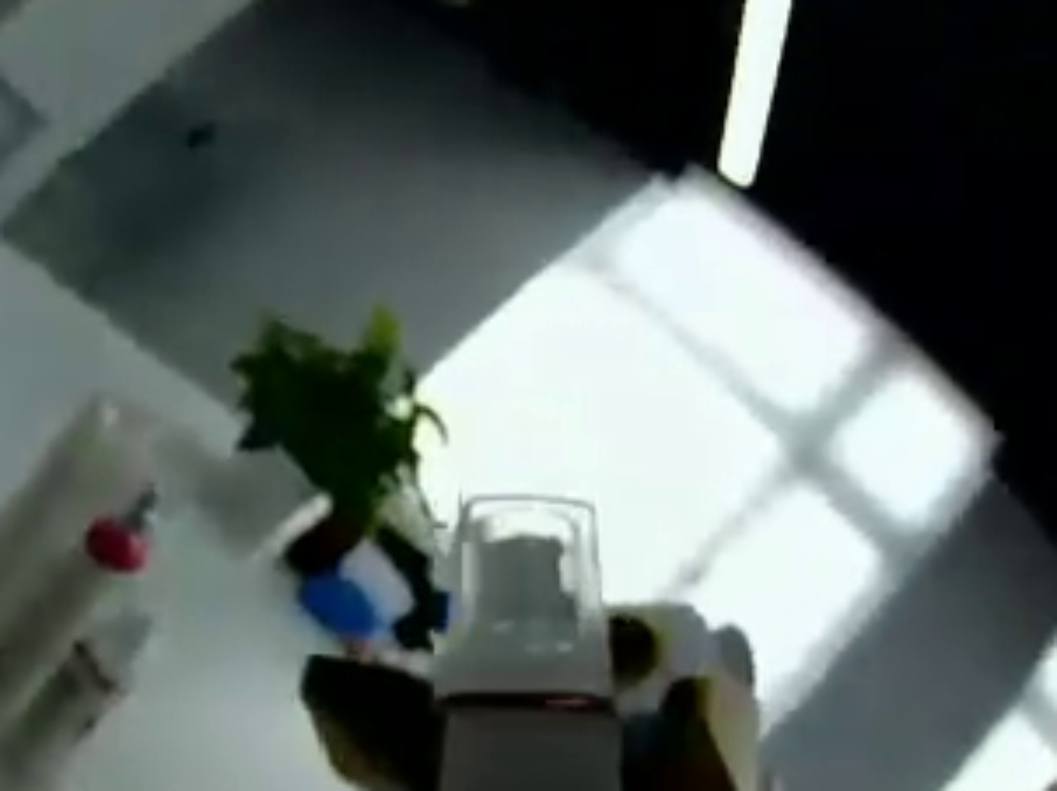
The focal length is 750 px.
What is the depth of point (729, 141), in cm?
232.7
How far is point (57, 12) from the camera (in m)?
1.75
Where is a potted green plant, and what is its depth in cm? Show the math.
Pixel: (344, 414)
Endpoints: (299, 330), (376, 521)
Apparent size = √((376 − 299)² + (521 − 330)²) = 206 px
Real size ≈ 33.2 cm
Depth = focal length × real size ÷ apparent size = 750 × 33.2 ÷ 206 = 120.9 cm
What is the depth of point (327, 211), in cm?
275.7
